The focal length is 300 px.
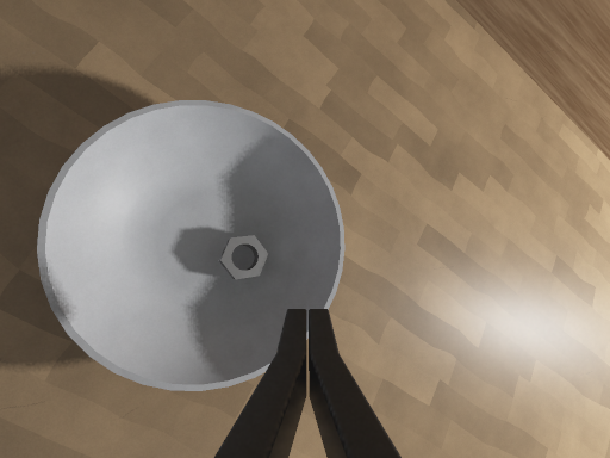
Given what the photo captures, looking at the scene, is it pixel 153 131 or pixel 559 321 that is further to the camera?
pixel 559 321

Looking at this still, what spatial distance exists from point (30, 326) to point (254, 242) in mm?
125

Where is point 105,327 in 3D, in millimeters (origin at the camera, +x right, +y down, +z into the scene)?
(-99, 49, 150)

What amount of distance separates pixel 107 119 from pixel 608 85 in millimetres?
654

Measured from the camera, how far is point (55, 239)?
0.466ft

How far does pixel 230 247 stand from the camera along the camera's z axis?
184mm

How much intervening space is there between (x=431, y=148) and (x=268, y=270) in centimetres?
18.7

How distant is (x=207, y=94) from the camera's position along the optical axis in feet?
0.69

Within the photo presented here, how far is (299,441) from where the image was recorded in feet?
0.66

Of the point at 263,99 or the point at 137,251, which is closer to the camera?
the point at 137,251

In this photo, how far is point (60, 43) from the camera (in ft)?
0.60

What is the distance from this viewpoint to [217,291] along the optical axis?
19.2cm

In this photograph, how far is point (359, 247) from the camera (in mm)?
236

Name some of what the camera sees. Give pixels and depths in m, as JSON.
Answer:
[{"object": "bowl", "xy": [169, 239], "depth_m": 0.186}, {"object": "nut", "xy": [257, 257], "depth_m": 0.191}]

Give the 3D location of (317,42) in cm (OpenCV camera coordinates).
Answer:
(1.0, -15.2, 24.6)

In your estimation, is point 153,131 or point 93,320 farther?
point 153,131

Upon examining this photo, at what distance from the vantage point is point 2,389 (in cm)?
15.4

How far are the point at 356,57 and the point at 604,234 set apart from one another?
0.35 metres
